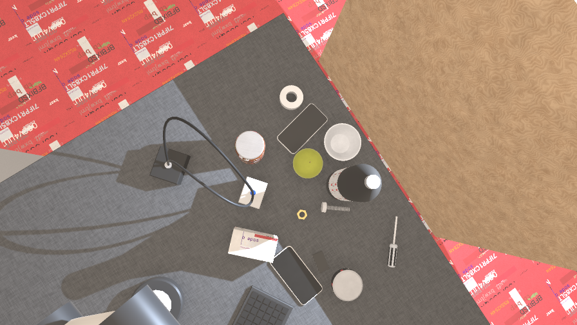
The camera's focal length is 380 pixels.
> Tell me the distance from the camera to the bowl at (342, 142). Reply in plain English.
Roughly 110.5 cm.
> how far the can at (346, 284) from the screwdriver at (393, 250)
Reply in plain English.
The distance is about 16.5 cm.
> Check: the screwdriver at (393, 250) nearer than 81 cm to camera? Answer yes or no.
no
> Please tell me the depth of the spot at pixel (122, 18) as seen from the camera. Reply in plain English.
It's 197.3 cm away.
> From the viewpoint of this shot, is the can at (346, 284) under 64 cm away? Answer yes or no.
no
